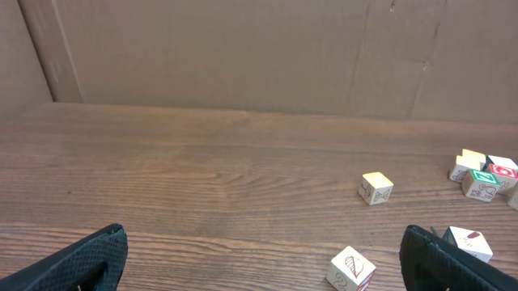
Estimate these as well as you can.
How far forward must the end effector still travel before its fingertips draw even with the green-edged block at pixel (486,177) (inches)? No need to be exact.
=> Approx. 9 inches
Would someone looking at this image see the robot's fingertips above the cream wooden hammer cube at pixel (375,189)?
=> No
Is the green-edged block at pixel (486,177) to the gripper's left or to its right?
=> Right
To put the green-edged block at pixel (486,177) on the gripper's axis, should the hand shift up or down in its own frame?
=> Down
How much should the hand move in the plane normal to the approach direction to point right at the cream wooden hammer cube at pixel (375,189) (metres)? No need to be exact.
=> 0.15 metres to the right, 0.13 metres down
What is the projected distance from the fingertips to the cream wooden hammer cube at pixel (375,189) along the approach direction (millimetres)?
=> Approx. 209 millimetres
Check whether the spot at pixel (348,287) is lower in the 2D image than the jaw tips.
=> Yes
